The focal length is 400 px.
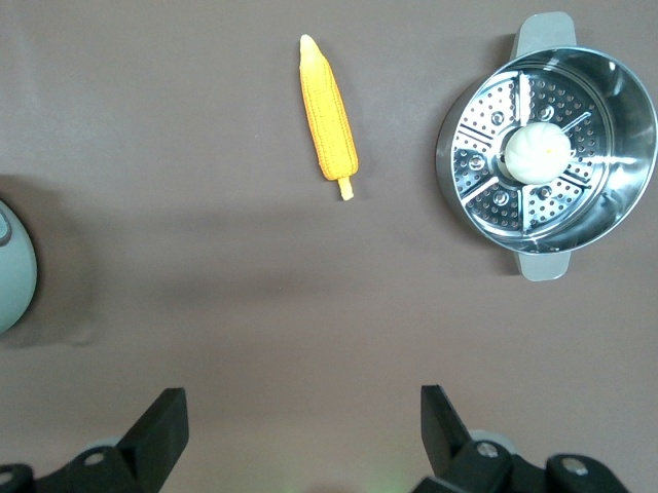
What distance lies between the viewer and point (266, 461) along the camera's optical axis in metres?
0.648

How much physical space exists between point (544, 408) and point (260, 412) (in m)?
0.446

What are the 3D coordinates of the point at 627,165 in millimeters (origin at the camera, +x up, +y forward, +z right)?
(104, 497, 374)

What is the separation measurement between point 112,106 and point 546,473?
0.606 metres

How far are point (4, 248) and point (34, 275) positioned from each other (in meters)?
0.069

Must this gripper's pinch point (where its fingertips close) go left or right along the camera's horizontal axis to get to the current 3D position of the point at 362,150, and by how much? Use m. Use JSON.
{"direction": "right", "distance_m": 0.053}

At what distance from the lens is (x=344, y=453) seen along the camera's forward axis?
642 millimetres

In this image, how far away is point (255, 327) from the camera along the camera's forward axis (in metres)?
0.597

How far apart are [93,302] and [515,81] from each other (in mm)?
671

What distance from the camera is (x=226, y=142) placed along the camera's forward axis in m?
0.538

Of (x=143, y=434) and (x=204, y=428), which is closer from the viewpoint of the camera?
(x=143, y=434)

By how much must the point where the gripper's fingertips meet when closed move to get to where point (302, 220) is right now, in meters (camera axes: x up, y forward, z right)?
(0.099, 0.396, -0.029)

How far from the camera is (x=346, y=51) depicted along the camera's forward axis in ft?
1.674

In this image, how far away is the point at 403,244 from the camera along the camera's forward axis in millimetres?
565

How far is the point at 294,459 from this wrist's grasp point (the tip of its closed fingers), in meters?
0.563

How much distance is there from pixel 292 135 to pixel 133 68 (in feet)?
0.740

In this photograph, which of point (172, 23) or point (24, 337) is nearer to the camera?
point (172, 23)

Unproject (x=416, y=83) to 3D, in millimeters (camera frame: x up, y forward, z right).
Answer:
(215, 517, 112)

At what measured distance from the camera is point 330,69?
49.0 centimetres

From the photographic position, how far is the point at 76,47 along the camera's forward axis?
514 mm

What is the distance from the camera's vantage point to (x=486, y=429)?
0.628 metres

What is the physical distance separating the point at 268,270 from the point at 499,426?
44.0 centimetres

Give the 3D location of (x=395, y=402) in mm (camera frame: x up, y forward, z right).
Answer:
(-241, 620, 100)

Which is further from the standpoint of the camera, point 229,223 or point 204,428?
point 204,428

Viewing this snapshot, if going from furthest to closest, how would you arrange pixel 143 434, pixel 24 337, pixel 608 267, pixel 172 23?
1. pixel 24 337
2. pixel 608 267
3. pixel 172 23
4. pixel 143 434

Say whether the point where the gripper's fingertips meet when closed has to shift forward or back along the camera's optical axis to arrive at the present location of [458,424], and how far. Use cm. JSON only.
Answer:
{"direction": "back", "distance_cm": 4.5}

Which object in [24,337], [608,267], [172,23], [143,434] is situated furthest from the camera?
[24,337]
